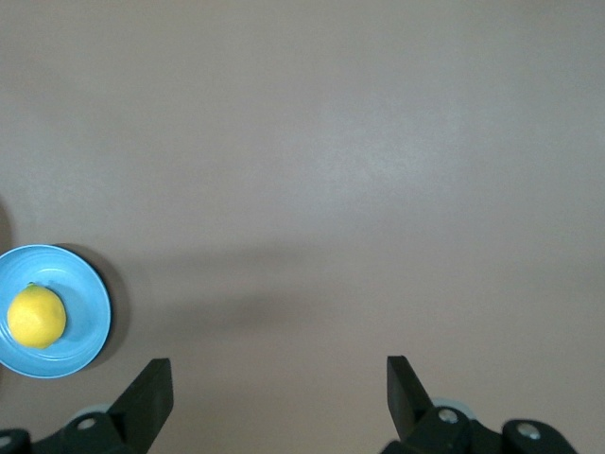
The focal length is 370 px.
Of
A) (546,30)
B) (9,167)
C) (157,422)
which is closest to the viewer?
(157,422)

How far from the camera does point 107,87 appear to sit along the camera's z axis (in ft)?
1.72

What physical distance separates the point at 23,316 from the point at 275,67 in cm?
48.4

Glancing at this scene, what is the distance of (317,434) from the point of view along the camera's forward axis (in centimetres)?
55.9

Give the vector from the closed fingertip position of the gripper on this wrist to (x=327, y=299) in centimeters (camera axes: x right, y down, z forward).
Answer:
(4.5, 4.5, 37.8)

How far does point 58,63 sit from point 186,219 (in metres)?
0.29

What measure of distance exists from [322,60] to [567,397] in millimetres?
617

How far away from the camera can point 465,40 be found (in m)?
0.51

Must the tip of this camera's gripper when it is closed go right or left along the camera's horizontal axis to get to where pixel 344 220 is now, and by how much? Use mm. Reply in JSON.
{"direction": "right", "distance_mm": 69}

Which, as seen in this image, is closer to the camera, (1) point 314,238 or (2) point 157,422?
(2) point 157,422

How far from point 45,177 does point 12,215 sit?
0.08 m

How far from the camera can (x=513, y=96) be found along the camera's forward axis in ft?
1.68

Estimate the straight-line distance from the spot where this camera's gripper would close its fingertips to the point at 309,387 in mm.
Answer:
430

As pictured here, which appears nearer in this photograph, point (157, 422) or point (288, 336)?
point (157, 422)

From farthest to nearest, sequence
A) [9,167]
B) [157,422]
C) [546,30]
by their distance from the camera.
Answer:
[9,167]
[546,30]
[157,422]

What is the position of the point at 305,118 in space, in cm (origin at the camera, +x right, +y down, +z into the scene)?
(0.2, -15.6, 52.1)

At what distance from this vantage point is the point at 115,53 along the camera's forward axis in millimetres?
520

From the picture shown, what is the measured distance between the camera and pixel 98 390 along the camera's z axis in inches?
22.14

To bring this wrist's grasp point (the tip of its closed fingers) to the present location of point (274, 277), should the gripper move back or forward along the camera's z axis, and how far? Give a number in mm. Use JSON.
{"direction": "forward", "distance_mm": 377}

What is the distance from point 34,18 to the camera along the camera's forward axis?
1.704ft

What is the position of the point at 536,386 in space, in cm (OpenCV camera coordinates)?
(34.9, 23.8, 54.5)

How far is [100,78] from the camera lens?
52.4cm

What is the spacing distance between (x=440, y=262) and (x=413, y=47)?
1.009 ft

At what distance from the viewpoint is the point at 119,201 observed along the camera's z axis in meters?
0.54

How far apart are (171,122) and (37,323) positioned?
332 mm

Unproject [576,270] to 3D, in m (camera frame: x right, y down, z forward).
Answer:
(0.397, 0.062, 0.529)

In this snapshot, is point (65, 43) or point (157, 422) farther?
point (65, 43)
